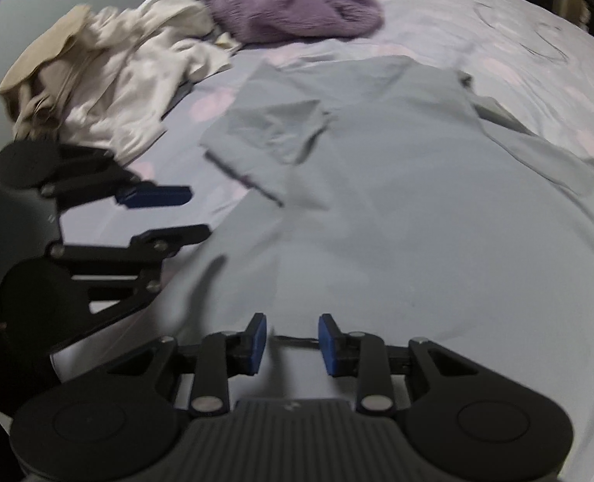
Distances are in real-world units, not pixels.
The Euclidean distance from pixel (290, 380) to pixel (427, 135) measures 0.242 metres.
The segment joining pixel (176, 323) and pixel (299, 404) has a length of 0.186 metres.
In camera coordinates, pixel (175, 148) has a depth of 0.319 metres.
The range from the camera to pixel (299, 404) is 0.055 metres.
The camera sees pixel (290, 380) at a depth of 0.174 metres.
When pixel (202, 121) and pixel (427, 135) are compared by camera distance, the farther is pixel (202, 121).
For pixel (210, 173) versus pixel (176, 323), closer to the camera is pixel (176, 323).
